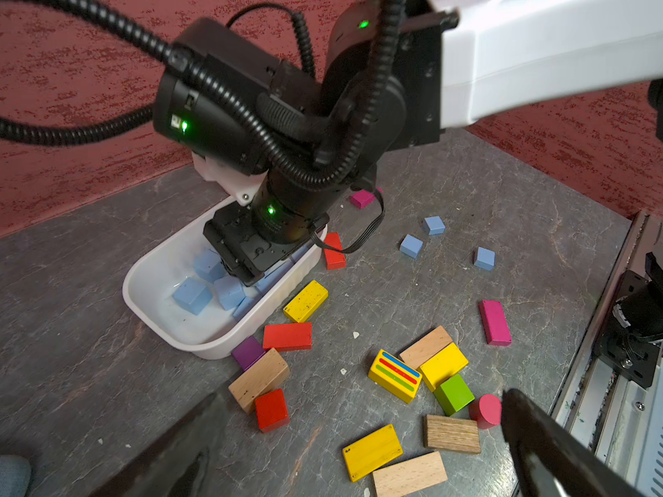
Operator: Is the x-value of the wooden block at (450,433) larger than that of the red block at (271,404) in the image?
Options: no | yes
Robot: yes
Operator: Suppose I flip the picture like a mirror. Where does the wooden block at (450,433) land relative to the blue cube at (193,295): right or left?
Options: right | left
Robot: left
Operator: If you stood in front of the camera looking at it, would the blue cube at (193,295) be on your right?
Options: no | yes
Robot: yes
